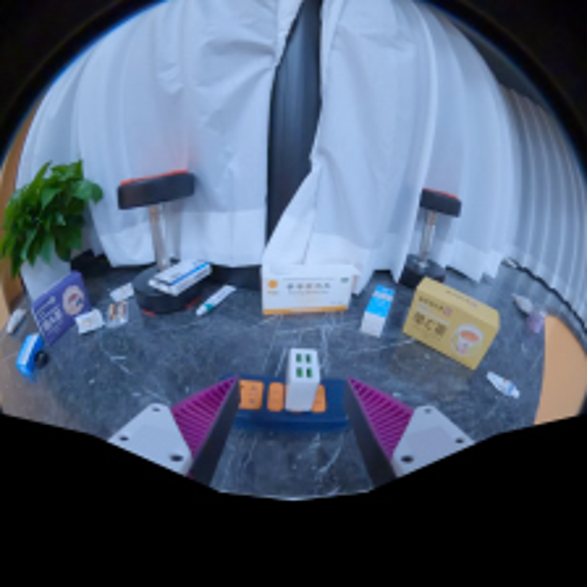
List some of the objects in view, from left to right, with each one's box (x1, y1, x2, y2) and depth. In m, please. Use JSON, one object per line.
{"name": "blue white box", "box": [149, 259, 212, 296], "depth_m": 0.391}
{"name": "white tube", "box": [197, 286, 236, 317], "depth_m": 0.489}
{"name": "white orange medicine box", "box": [262, 265, 359, 314], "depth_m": 0.415}
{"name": "blue white box", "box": [362, 286, 396, 338], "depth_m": 0.394}
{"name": "yellow box", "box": [404, 278, 501, 369], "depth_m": 0.322}

